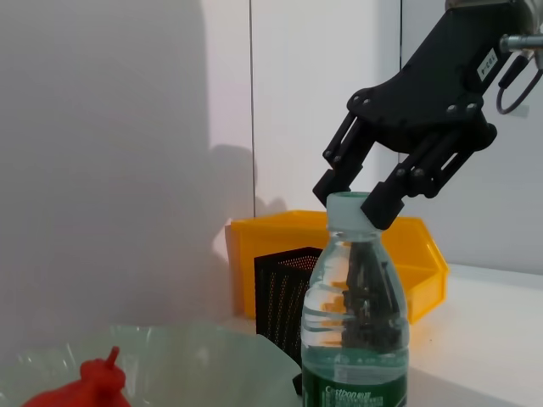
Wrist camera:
pixel (124,39) distance to camera:
50.4 cm
pixel (268,330) or pixel (345,269) in front:
Pixel (345,269)
pixel (525,197) distance from lens:
85.8 cm
spatial distance pixel (345,269) to pixel (150,392):
22.4 cm
